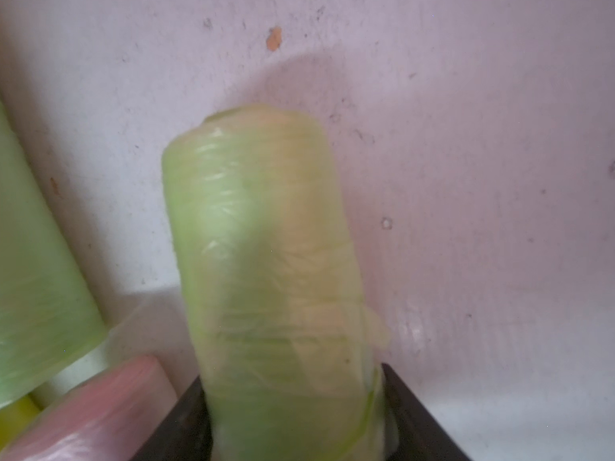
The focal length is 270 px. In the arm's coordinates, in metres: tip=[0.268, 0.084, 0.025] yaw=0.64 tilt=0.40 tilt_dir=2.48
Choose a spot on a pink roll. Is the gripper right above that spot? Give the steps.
Pink roll: pixel (92, 430)
Where the gripper would land: (301, 354)
Offset right in the picture ≈ -0.062 m
Offset up in the picture ≈ -0.008 m
Picture right, in the arm's axes = (cos(yaw), sin(yaw)) = (cos(0.64), sin(0.64)) = (0.802, 0.597)
Picture up, in the arm's axes = (-sin(yaw), cos(yaw)) = (-0.597, 0.802)
Move = offset right × picture right + offset up × picture up = -0.062 × (0.802, 0.597) + (-0.008) × (-0.597, 0.802) = (-0.045, -0.043) m
Target = tip + move = (0.268, 0.084) + (-0.045, -0.043) = (0.223, 0.041) m
Length of the move = √((-0.045)² + (-0.043)²) = 0.062 m
Lined up (within 0.02 m)? 0.062 ≥ 0.02, so no
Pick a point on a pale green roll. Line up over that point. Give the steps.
Pale green roll: pixel (12, 314)
Where the gripper would land: (301, 354)
Offset right in the picture ≈ -0.092 m
Offset up in the picture ≈ 0.024 m
Picture right, in the arm's axes = (cos(yaw), sin(yaw)) = (cos(0.64), sin(0.64)) = (0.802, 0.597)
Picture up, in the arm's axes = (-sin(yaw), cos(yaw)) = (-0.597, 0.802)
Move = offset right × picture right + offset up × picture up = -0.092 × (0.802, 0.597) + 0.024 × (-0.597, 0.802) = (-0.088, -0.036) m
Target = tip + move = (0.268, 0.084) + (-0.088, -0.036) = (0.180, 0.048) m
Length of the move = √((-0.088)² + (-0.036)²) = 0.095 m
Lined up before moving (within 0.02 m)? 0.095 ≥ 0.02, so no
